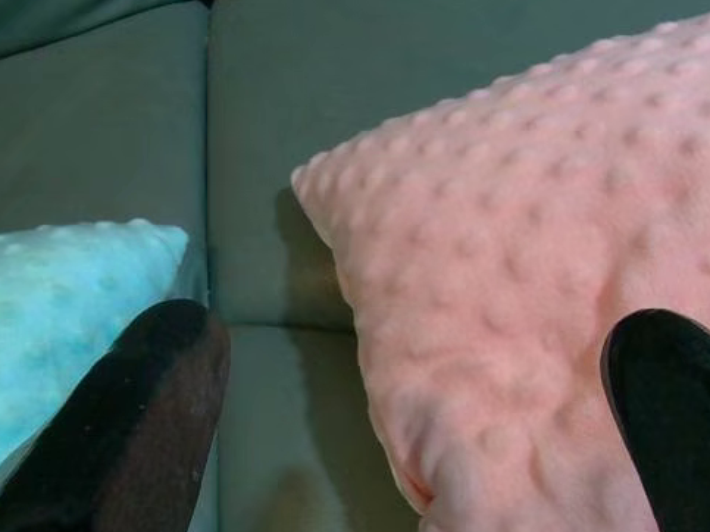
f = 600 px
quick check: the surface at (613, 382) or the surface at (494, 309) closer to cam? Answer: Should be the surface at (613, 382).
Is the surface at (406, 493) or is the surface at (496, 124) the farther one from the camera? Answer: My answer is the surface at (496, 124).
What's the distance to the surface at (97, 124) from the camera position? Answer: Its depth is about 0.416 m.
